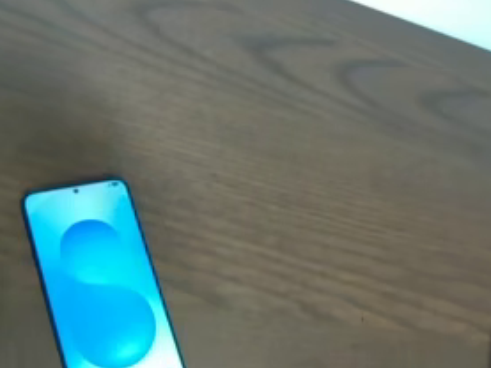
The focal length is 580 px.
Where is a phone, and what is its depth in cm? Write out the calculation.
Pixel: (116, 338)
Edge pixels: (48, 311), (156, 283)
Size in the image = √((156 − 48)² + (311 − 283)²) = 112 px
Actual size ≈ 7.2 cm
Depth = focal length × actual size ÷ size in the image = 580 × 7.2 ÷ 112 = 37.3 cm
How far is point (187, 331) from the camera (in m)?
0.399
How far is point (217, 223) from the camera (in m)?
0.441
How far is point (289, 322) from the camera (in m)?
0.434
